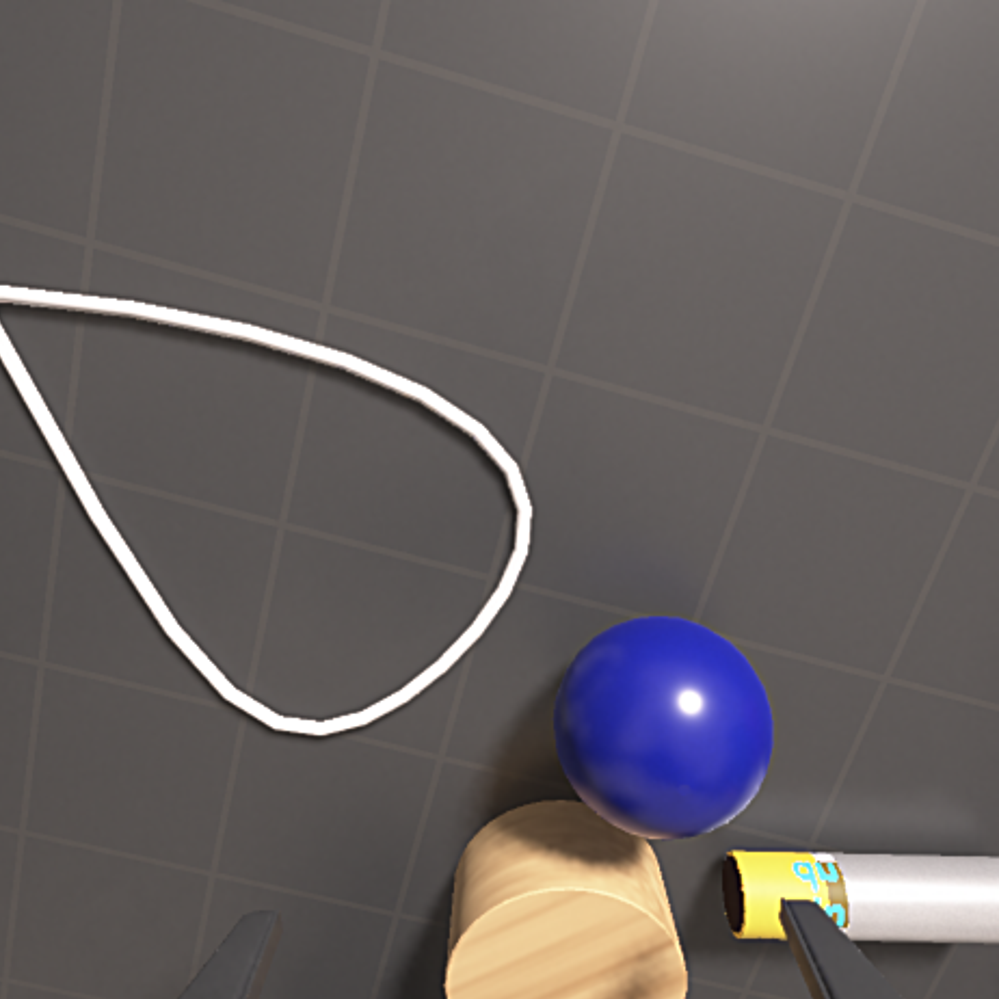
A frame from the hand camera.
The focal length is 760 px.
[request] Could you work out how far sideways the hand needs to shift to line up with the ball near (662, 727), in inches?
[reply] It's 0.9 inches to the right.
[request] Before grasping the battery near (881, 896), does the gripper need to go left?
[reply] No
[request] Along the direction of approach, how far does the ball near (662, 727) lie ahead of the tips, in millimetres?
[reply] About 17 millimetres.
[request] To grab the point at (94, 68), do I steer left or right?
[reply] Should be left.
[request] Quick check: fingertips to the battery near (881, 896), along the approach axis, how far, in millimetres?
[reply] 40 millimetres in the pointing direction.
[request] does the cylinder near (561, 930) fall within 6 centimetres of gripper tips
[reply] Yes
